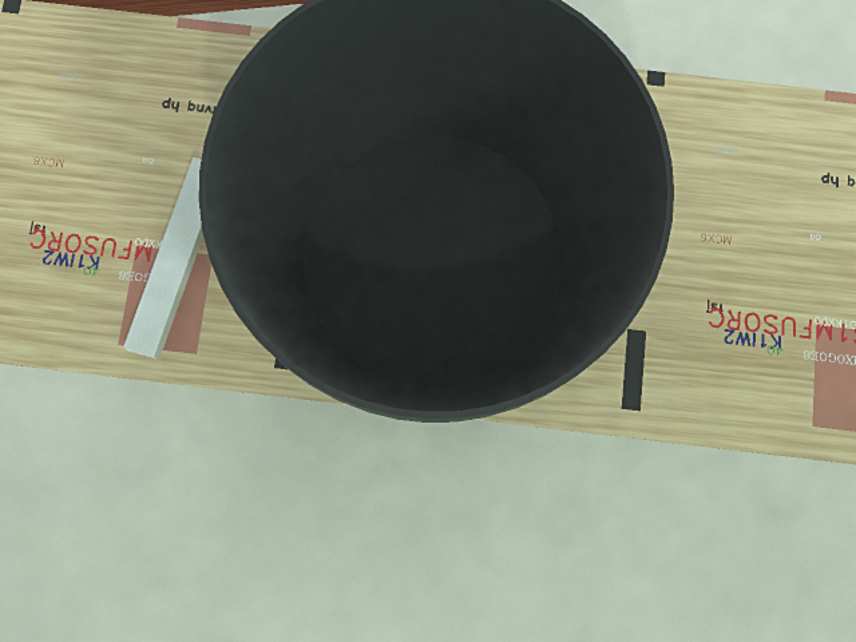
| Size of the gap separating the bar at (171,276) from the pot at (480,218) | 4.9 cm |
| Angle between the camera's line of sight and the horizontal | 79° |
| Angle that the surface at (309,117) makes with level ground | 75° |
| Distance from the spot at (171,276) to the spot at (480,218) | 18.1 cm |
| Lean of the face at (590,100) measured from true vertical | 8° |
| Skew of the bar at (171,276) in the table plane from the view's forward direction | 14° |
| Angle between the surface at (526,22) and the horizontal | 86° |
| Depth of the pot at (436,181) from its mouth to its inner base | 13.0 cm |
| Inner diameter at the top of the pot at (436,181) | 20.6 cm |
